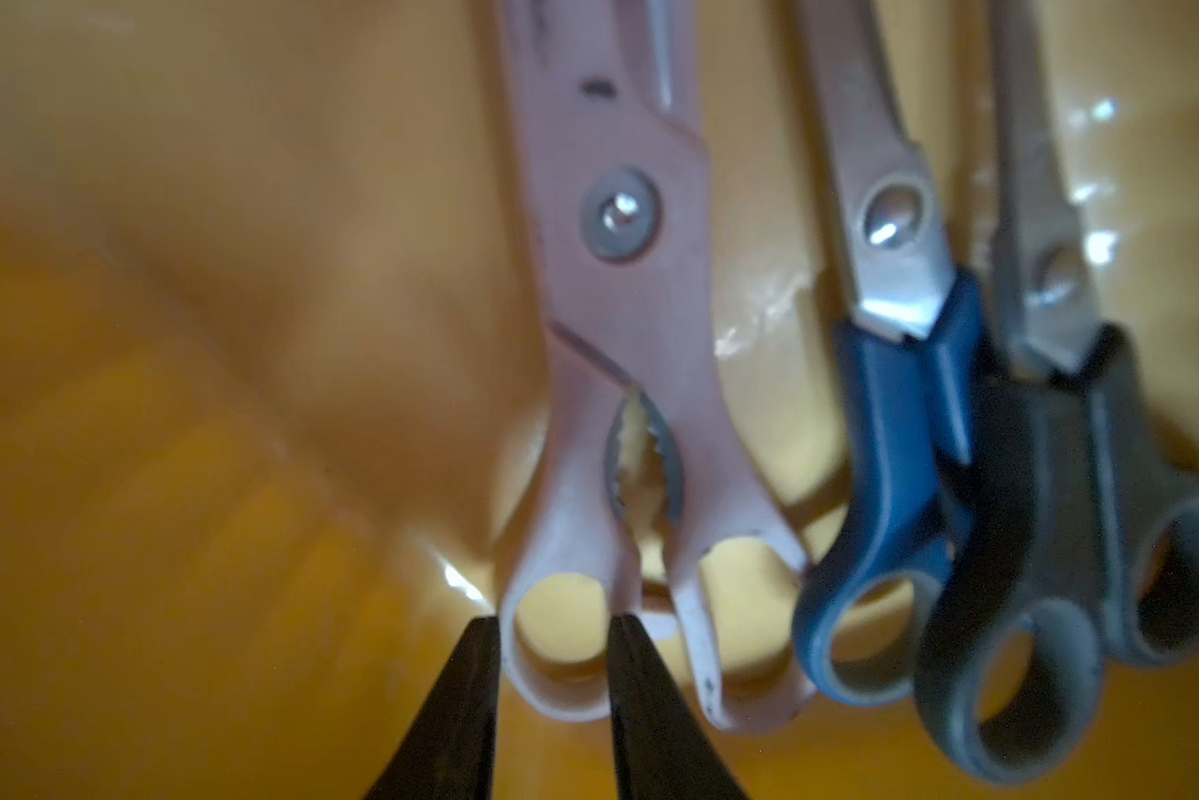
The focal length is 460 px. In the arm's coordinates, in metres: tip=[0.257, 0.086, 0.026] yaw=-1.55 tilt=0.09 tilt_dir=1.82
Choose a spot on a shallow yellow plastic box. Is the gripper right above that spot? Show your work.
Shallow yellow plastic box: at (290, 207)
Going straight down, the gripper lands at: (556, 579)
Offset right in the picture ≈ -0.044 m
Offset up in the picture ≈ 0.078 m
Picture right, in the arm's axes = (cos(yaw), sin(yaw)) = (cos(-1.55), sin(-1.55)) = (0.021, -1.000)
Picture up, in the arm's axes = (-sin(yaw), cos(yaw)) = (1.000, 0.021)
Move = offset right × picture right + offset up × picture up = -0.044 × (0.021, -1.000) + 0.078 × (1.000, 0.021) = (0.077, 0.046) m
Target = tip + move = (0.257, 0.086) + (0.077, 0.046) = (0.334, 0.132) m
Distance to move = √(0.077² + 0.046²) = 0.090 m
Lined up (within 0.02 m)? 0.090 ≥ 0.02, so no
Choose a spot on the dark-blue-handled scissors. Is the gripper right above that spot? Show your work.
Dark-blue-handled scissors: at (1086, 509)
Going straight down, the gripper lands at: (556, 579)
Offset right in the picture ≈ 0.078 m
Offset up in the picture ≈ 0.044 m
Picture right, in the arm's axes = (cos(yaw), sin(yaw)) = (cos(-1.55), sin(-1.55)) = (0.021, -1.000)
Picture up, in the arm's axes = (-sin(yaw), cos(yaw)) = (1.000, 0.021)
Move = offset right × picture right + offset up × picture up = 0.078 × (0.021, -1.000) + 0.044 × (1.000, 0.021) = (0.046, -0.077) m
Target = tip + move = (0.257, 0.086) + (0.046, -0.077) = (0.303, 0.009) m
Distance to move = √(0.046² + (-0.077)²) = 0.090 m
Lined up (within 0.02 m)? 0.090 ≥ 0.02, so no
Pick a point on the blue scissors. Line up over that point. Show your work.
Blue scissors: at (910, 339)
Going straight down, the gripper lands at: (556, 579)
Offset right in the picture ≈ 0.055 m
Offset up in the picture ≈ 0.062 m
Picture right, in the arm's axes = (cos(yaw), sin(yaw)) = (cos(-1.55), sin(-1.55)) = (0.021, -1.000)
Picture up, in the arm's axes = (-sin(yaw), cos(yaw)) = (1.000, 0.021)
Move = offset right × picture right + offset up × picture up = 0.055 × (0.021, -1.000) + 0.062 × (1.000, 0.021) = (0.063, -0.054) m
Target = tip + move = (0.257, 0.086) + (0.063, -0.054) = (0.320, 0.032) m
Distance to move = √(0.063² + (-0.054)²) = 0.083 m
Already lined up (within 0.02 m)? 0.083 ≥ 0.02, so no
